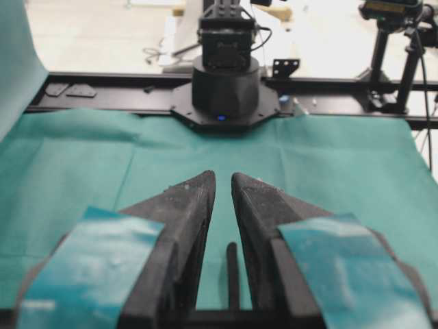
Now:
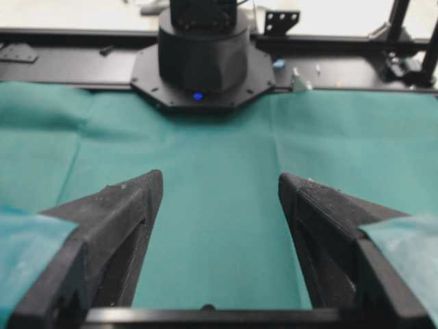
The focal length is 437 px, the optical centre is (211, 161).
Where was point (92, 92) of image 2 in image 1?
[141, 116]
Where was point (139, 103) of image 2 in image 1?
[177, 123]
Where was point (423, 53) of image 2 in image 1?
[398, 90]
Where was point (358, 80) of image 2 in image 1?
[346, 110]
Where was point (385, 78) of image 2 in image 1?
[368, 109]
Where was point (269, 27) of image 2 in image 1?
[276, 71]
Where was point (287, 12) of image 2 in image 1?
[290, 60]
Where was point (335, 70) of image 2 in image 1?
[328, 103]
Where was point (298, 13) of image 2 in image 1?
[298, 60]
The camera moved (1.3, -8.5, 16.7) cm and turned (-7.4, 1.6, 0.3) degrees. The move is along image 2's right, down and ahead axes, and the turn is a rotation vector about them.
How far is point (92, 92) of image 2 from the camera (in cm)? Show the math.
In image 1: (141, 116)
Lens distortion: small
With the camera's turn undone = (141, 116) rotated by (7.4, -1.6, -0.3) degrees = (126, 58)
Parallax in x = 126 - 92 = 34 px
Pixels from centre = 126 - 211 = -85 px
Depth = (focal length * move right - pixels from centre * move ahead) / parallax = (437 * 1.3 - (-85) * 16.7) / 34 = (568.1 - (-1419.5)) / 34 = 1987.6 / 34 = 58.5 cm
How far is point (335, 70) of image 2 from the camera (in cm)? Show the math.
In image 1: (328, 103)
Lens distortion: small
With the camera's turn undone = (328, 103) rotated by (7.4, -1.6, -0.3) degrees = (317, 44)
Parallax in y = 44 - 70 = -26 px
Pixels from centre = 44 - 161 = -117 px
Depth = (focal length * move down - pixels from centre * move ahead) / parallax = (437 * (-8.5) - (-117) * 16.7) / (-26) = (-3714.5 - (-1953.9)) / (-26) = -1760.6 / (-26) = 67.7 cm
